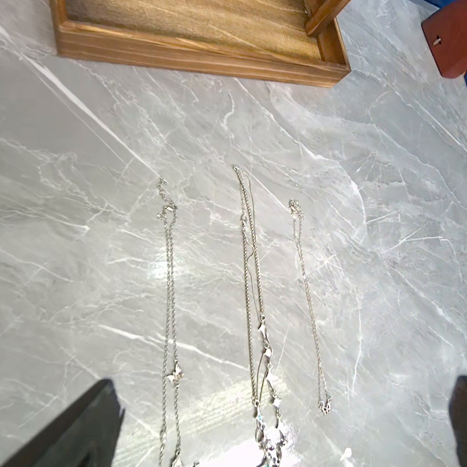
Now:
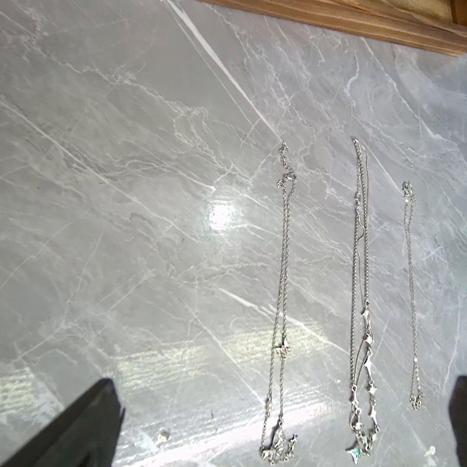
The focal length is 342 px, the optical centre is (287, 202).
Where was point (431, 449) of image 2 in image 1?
[346, 452]
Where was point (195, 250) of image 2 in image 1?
[68, 290]
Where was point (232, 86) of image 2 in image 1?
[102, 131]
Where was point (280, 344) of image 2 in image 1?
[171, 371]
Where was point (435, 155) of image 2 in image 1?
[319, 174]
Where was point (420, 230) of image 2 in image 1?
[311, 242]
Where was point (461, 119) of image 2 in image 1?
[341, 140]
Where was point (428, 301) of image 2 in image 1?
[327, 307]
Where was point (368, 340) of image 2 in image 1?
[267, 353]
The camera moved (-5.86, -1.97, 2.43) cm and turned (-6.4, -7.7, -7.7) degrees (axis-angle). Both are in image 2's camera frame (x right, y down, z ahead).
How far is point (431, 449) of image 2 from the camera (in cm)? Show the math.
Same point in image 1: (346, 452)
Lens distortion: small, but non-square pixels can throw off triangulation
Depth by eye ≈ 31.3 cm
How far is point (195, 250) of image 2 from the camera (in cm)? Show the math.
Same point in image 1: (68, 290)
Lens distortion: small, but non-square pixels can throw off triangulation
Depth by eye ≈ 23.3 cm
